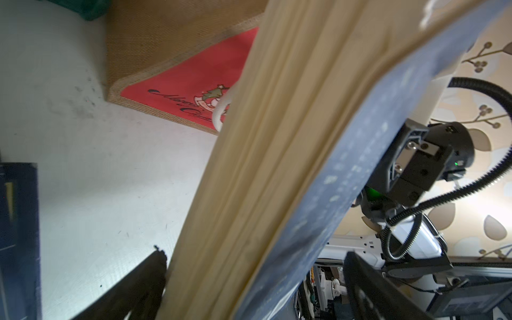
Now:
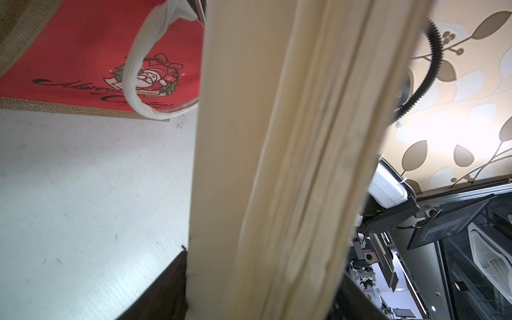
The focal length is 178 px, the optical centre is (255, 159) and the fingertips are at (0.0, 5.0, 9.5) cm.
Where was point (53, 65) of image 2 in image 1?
[169, 82]
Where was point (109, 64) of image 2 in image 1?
[204, 88]
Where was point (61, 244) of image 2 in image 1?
[131, 221]
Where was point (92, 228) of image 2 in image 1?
[152, 213]
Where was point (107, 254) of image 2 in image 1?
[158, 239]
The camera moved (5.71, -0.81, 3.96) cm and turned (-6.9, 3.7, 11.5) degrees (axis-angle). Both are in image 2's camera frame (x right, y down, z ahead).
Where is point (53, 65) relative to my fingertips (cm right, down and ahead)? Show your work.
Match in image 1: (169, 82)
Lens distortion: small
Corrected for the turn = (169, 82) rotated by (6.9, -3.7, -11.5) degrees = (131, 74)
Disparity in x = 131 − 53 = 78 px
Pixels from centre = 131 − 255 = -124 px
Depth = (focal length × move right − pixels from centre × move ahead) / disparity = (178 × 5.71 − (-124) × 3.96) / 78 = (1016.38 − (-491.04)) / 78 = 1507.42 / 78 = 19.3 cm
Right of the camera ≈ -21.9 cm
Down from the camera ≈ -9.7 cm
From the fingertips = (right, down, depth) − fingertips = (-21.9, -9.7, 19.3) − (0.0, 5.0, 9.5) = (-21.9, -14.7, 9.8) cm
If I closed now, would that point be between the fingertips? no
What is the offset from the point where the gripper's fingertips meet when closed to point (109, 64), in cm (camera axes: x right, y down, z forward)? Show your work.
Match in image 1: (204, 88)
Lens distortion: small
Corrected for the turn = (204, 88) rotated by (6.9, -3.7, -11.5) degrees = (172, 74)
Disparity in x = 172 − 109 = 63 px
Pixels from centre = 172 − 255 = -83 px
Depth = (focal length × move right − pixels from centre × move ahead) / disparity = (178 × 5.71 − (-83) × 3.96) / 63 = (1016.38 − (-328.68)) / 63 = 1345.06 / 63 = 21.4 cm
Right of the camera ≈ -17.5 cm
Down from the camera ≈ -10.7 cm
From the fingertips = (right, down, depth) − fingertips = (-17.5, -10.7, 21.4) − (0.0, 5.0, 9.5) = (-17.5, -15.7, 11.9) cm
If I closed now, would that point be between the fingertips? no
